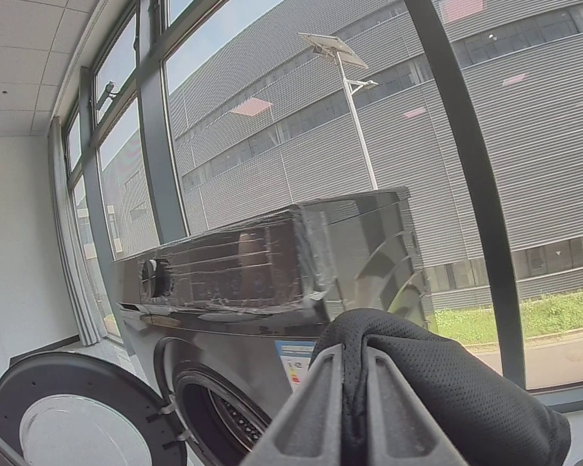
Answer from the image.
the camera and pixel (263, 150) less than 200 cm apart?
Yes
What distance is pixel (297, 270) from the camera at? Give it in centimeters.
24.7 cm
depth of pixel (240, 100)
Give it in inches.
45.1 in
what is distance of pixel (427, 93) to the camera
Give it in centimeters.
67.1 cm
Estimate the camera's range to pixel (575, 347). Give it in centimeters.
53.3 cm
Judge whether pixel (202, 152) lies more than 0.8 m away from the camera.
Yes
